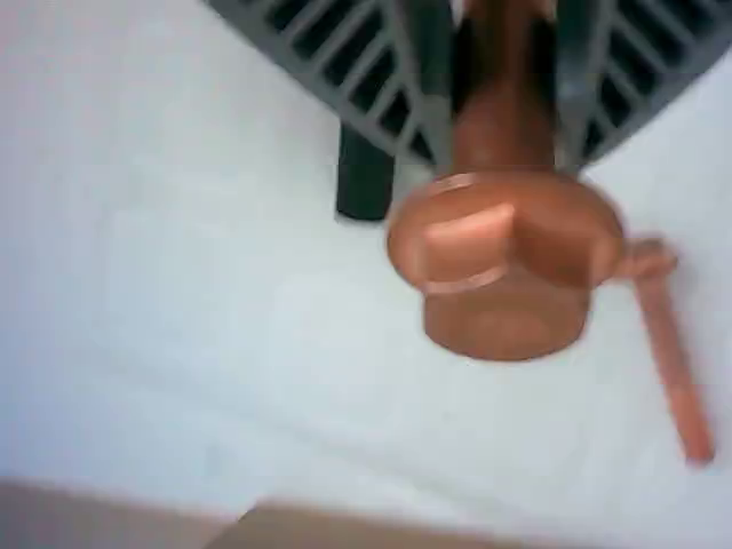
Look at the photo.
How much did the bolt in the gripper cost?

The photo can't tell us its price.

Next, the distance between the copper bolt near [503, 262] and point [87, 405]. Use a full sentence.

Measured point to point, the copper bolt near [503, 262] and point [87, 405] are 425 mm apart.

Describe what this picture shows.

A dark, ribbed gripper holds a copper-colored flanged bolt above a white surface, with another copper-colored piece that looks like a bolt lying to the right and a brownish area along the bottom edge.

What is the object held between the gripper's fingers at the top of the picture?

A copper-colored hex flange bolt.

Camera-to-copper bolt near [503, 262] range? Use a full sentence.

The copper bolt near [503, 262] sits 183 mm from the camera.

